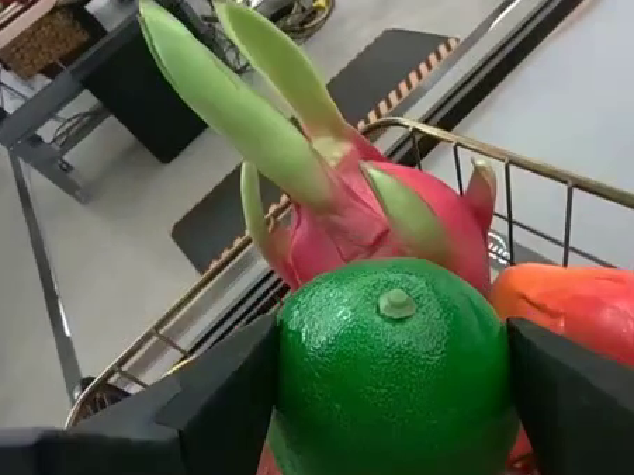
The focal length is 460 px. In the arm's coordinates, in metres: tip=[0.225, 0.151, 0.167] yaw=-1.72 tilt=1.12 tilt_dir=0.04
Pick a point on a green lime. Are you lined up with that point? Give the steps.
Green lime: at (392, 378)
Where the gripper would land if lowered straight down: (393, 337)
Gap right in the picture ≈ 0.003 m
Gap up in the picture ≈ -0.019 m
Picture right, in the arm's axes = (cos(yaw), sin(yaw)) = (cos(-1.72), sin(-1.72)) = (-0.149, -0.989)
Picture up, in the arm's axes = (-sin(yaw), cos(yaw)) = (0.989, -0.149)
Move = gap right × picture right + gap up × picture up = 0.003 × (-0.149, -0.989) + (-0.019) × (0.989, -0.149) = (-0.019, 0.000) m
Goal = tip + move = (0.225, 0.151) + (-0.019, 0.000) = (0.206, 0.151) m
Distance to move = √((-0.019)² + 0.000²) = 0.019 m
Lined up (within 0.02 m)? 0.019 < 0.02, so yes
